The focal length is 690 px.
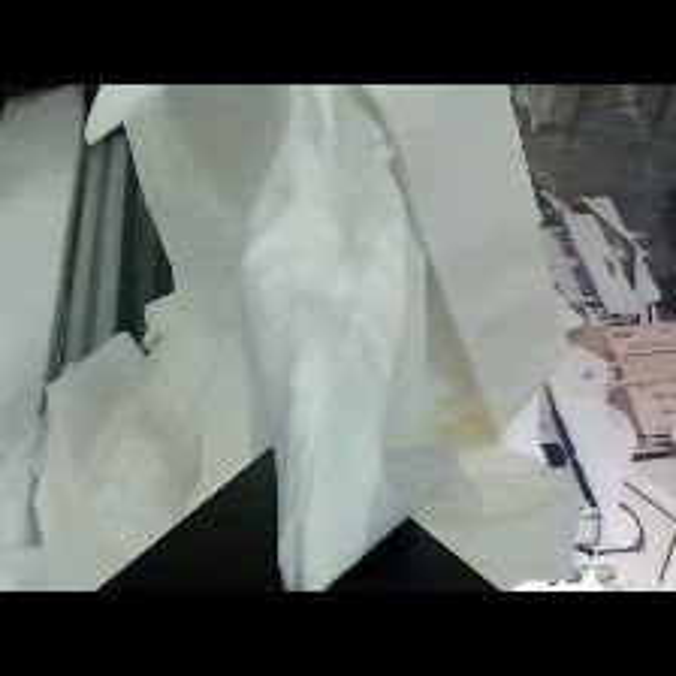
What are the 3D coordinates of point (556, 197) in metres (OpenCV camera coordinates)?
(0.205, -0.138, 0.538)

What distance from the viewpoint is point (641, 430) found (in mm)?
409

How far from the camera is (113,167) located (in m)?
0.610

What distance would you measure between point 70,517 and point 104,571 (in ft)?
0.129

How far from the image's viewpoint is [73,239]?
555mm

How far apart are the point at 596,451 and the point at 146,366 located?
279 mm

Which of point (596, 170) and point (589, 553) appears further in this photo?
point (596, 170)

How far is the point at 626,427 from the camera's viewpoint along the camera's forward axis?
41.1 cm

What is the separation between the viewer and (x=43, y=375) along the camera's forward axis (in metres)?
0.472

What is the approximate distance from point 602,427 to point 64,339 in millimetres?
359

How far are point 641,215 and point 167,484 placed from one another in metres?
0.398

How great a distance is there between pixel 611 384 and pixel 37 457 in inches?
14.13

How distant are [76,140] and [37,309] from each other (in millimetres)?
209

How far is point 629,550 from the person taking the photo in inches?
14.42

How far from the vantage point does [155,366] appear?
44.8 cm

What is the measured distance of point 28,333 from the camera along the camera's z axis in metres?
0.496

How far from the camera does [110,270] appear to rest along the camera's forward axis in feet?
1.745

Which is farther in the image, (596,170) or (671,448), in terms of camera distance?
(596,170)

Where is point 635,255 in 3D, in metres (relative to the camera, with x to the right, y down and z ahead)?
(0.244, -0.086, 0.496)

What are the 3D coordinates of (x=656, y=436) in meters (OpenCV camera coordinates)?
(0.212, 0.036, 0.406)

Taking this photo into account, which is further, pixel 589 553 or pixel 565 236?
pixel 565 236
